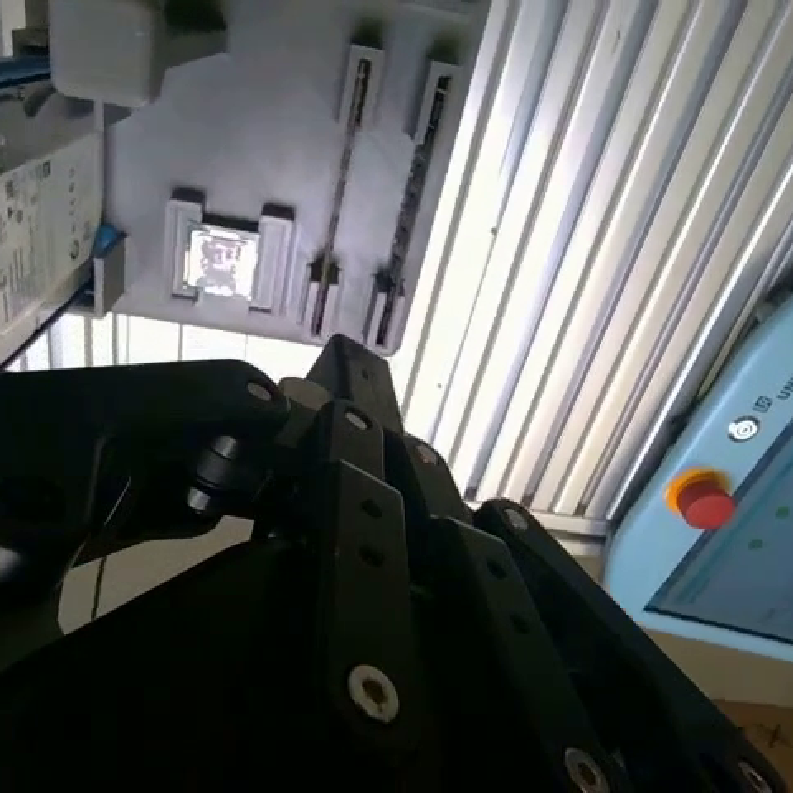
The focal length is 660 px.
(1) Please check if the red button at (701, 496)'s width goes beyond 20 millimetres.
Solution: Yep.
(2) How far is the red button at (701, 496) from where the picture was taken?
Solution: 381 millimetres.
